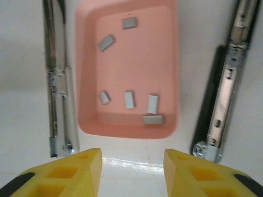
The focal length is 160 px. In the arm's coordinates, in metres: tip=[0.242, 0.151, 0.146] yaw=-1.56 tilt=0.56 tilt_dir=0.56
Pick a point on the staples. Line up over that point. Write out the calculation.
Staples: pixel (129, 99)
Going straight down, the gripper lands at: (162, 124)
Gap right in the image ≈ -0.046 m
Gap up in the image ≈ 0.032 m
Image right, in the arm's axes = (cos(yaw), sin(yaw)) = (cos(-1.56), sin(-1.56)) = (0.011, -1.000)
Image up, in the arm's axes = (-sin(yaw), cos(yaw)) = (1.000, 0.011)
Move = gap right × image right + gap up × image up = -0.046 × (0.011, -1.000) + 0.032 × (1.000, 0.011) = (0.031, 0.046) m
Goal = tip + move = (0.242, 0.151) + (0.031, 0.046) = (0.273, 0.197) m
Length of the move = √(0.031² + 0.046²) = 0.055 m
Lined up already (within 0.02 m)? 0.055 ≥ 0.02, so no
